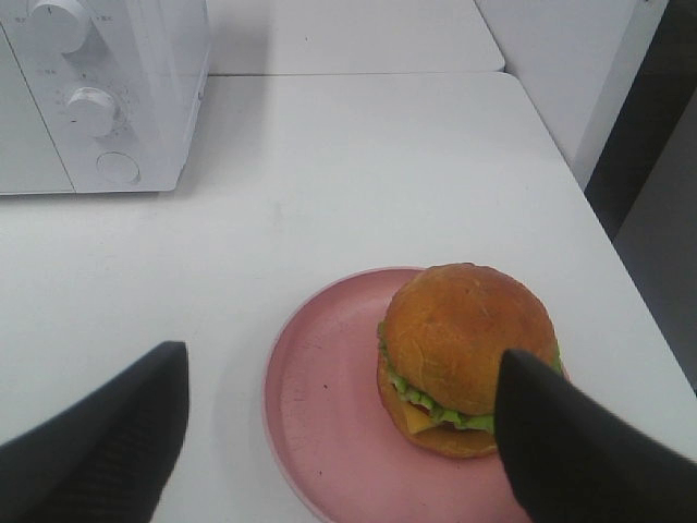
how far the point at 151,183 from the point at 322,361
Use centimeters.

approx. 24.0 cm

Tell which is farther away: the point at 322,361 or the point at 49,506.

the point at 322,361

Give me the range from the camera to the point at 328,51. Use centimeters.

approx. 72.5 cm

